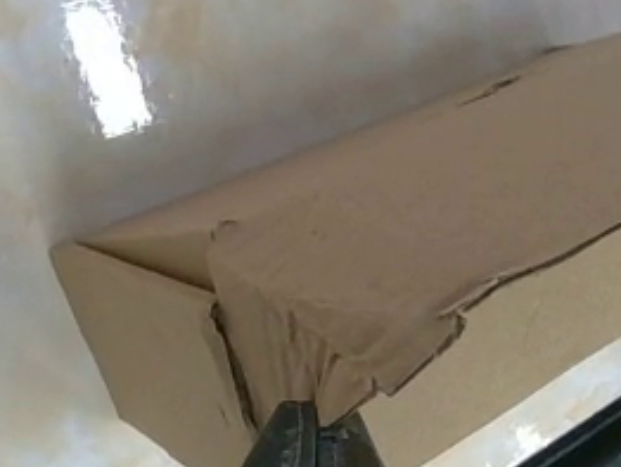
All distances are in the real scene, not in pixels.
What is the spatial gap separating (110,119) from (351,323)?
0.126 m

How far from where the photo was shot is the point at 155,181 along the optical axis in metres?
0.247

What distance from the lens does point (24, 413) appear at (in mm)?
233

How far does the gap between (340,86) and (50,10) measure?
0.281 ft

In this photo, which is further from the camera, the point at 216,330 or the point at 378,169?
the point at 378,169

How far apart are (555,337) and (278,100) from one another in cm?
11.2

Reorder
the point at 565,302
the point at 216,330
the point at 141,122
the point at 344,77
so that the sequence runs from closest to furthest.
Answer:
1. the point at 216,330
2. the point at 565,302
3. the point at 141,122
4. the point at 344,77

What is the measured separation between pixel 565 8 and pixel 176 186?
0.154 meters

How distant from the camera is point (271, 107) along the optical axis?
26.3 cm

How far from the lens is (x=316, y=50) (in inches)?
10.62

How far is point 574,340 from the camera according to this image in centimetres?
19.2

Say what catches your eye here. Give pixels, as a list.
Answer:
- box [539,188]

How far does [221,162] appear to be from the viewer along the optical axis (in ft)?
0.843

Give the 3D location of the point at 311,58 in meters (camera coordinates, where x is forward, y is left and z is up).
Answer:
(0.269, 0.000, 0.050)

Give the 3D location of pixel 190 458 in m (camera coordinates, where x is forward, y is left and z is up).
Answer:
(0.204, 0.027, -0.051)

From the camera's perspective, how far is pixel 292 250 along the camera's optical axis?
0.162 m

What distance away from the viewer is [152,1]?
0.797 feet

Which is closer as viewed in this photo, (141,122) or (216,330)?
(216,330)
